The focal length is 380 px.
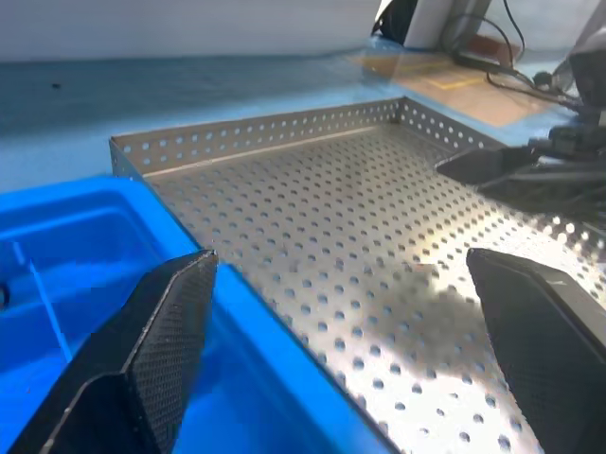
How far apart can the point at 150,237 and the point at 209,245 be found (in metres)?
0.08

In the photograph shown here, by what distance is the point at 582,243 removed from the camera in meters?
0.35

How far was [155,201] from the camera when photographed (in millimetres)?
193

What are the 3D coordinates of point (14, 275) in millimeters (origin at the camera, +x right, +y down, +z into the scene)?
(-137, 23, 172)

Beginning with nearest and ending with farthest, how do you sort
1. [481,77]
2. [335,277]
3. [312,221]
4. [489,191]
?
[489,191] → [335,277] → [312,221] → [481,77]

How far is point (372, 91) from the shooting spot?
631 millimetres

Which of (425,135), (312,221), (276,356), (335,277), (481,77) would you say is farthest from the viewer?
(481,77)

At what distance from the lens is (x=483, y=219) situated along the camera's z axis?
355 millimetres

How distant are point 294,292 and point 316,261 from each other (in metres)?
0.04

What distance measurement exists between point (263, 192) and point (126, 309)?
25.7cm

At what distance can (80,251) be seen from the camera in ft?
0.62

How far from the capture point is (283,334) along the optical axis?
143 mm

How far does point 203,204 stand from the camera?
293mm

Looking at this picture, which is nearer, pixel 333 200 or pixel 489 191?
pixel 489 191

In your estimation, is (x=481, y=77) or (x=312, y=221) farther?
(x=481, y=77)

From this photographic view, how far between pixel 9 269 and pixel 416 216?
293 millimetres

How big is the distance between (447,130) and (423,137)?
0.03 metres

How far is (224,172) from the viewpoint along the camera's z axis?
33.7 cm

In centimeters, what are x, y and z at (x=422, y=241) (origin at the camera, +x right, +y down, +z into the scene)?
(9.9, 1.1, 30.6)

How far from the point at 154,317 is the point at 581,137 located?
10.72 inches

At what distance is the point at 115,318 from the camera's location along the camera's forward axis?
6.8 centimetres

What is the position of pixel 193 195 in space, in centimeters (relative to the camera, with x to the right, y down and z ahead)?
(-9.0, -2.7, 30.1)

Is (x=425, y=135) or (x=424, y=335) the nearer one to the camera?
(x=424, y=335)
